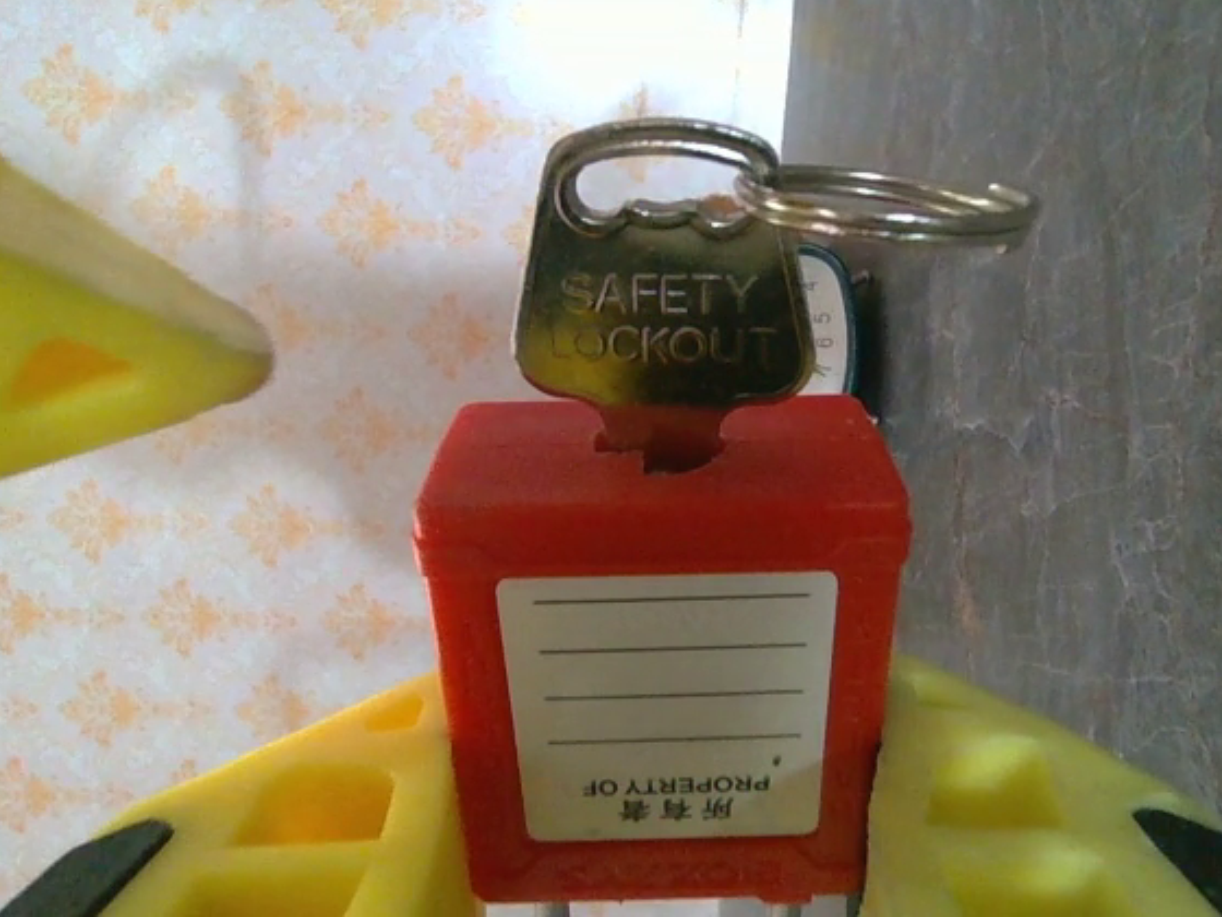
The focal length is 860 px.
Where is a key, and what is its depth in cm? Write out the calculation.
Position in the image: (662, 311)
Edge pixels: (524, 295), (804, 295)
Span in the image = 804 - 524 = 280 px
Physical span ~ 2.2 cm
Depth = focal length * physical span / span in the image = 860 * 2.2 / 280 = 6.8 cm
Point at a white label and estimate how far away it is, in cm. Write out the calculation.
Position in the image: (666, 693)
Edge pixels: (514, 710), (826, 703)
Span in the image = sqrt((826 - 514)**2 + (710 - 703)**2) = 312 px
Physical span ~ 2.6 cm
Depth = focal length * physical span / span in the image = 860 * 2.6 / 312 = 7.2 cm
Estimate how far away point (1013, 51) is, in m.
0.266
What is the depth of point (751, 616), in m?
0.067
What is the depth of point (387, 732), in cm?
7.5
